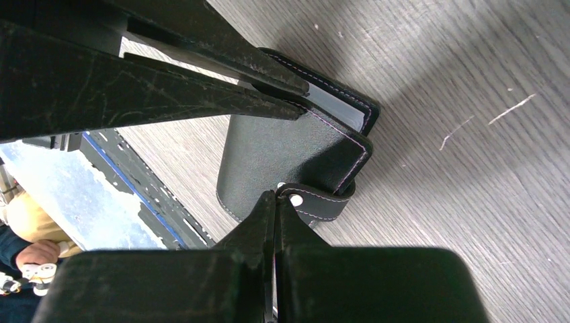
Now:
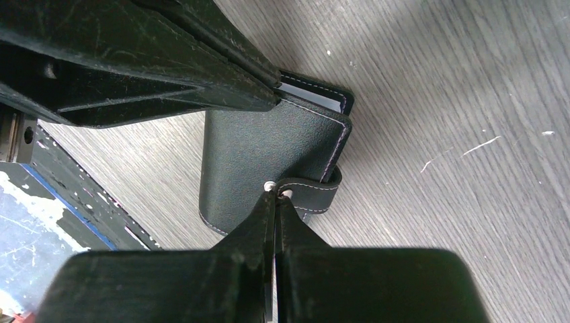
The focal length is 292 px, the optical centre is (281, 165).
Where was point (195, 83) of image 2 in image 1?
moved
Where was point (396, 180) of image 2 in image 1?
[414, 161]
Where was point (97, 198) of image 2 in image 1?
[161, 193]
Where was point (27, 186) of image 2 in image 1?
[116, 183]
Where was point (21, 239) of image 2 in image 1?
[120, 229]
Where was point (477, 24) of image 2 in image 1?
out of view
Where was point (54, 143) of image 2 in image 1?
[127, 145]
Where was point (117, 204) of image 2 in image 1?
[175, 198]
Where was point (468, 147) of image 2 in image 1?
[493, 113]
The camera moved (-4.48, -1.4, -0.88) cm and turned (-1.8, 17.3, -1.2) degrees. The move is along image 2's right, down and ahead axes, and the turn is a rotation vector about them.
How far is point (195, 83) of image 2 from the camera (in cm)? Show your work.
Match in image 1: it moved, so can't triangulate
Depth by eye ≈ 8.8 cm
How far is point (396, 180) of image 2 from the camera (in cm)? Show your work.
Match in image 1: (414, 161)
Lens distortion: small
Corrected for the turn = (414, 161) rotated by (1.8, -17.3, 1.2) degrees = (318, 154)
Parallax in x = 318 - 396 = -78 px
Pixels from centre = 318 - 281 = 37 px
Depth = (focal length × move right - pixels from centre × move ahead) / parallax = (292 × (-4.48) - 37 × (-0.88)) / (-78) = (-1308.16 - (-32.56)) / (-78) = -1275.6 / (-78) = 16.4 cm
